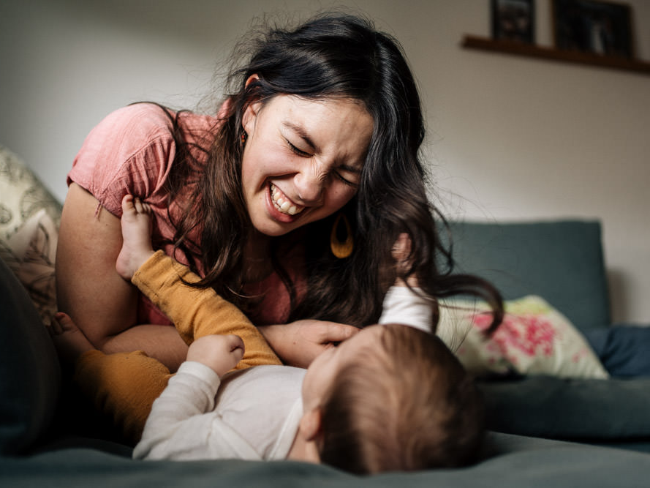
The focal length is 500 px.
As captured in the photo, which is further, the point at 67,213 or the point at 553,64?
the point at 553,64

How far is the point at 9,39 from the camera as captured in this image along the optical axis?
152 cm

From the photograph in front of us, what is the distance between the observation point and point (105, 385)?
2.21 ft

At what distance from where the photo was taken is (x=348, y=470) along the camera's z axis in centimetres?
49

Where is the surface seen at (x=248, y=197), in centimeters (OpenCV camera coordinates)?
(-13, -8, 85)

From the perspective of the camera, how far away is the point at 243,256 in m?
0.88

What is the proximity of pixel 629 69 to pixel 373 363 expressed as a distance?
2.68 meters

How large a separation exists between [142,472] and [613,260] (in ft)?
8.43

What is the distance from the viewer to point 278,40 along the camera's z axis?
889mm

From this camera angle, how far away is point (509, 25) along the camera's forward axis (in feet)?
7.64

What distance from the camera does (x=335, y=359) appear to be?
558 mm

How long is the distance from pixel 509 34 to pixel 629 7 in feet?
2.50

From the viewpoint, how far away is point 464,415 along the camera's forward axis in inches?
19.7

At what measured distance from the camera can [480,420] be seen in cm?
52

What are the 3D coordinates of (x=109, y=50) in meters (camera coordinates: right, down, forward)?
(-0.68, -0.61, 1.61)

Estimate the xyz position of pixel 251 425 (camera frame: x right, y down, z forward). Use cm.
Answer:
(-8, 20, 57)

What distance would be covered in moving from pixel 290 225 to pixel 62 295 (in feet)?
1.27

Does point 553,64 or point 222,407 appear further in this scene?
point 553,64

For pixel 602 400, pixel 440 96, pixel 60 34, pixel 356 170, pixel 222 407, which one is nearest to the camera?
pixel 222 407

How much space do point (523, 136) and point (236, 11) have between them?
1.40 m

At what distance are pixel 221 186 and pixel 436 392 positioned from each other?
497 mm

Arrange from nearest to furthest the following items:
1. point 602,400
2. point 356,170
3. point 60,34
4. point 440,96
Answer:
1. point 356,170
2. point 602,400
3. point 60,34
4. point 440,96

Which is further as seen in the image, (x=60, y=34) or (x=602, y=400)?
(x=60, y=34)
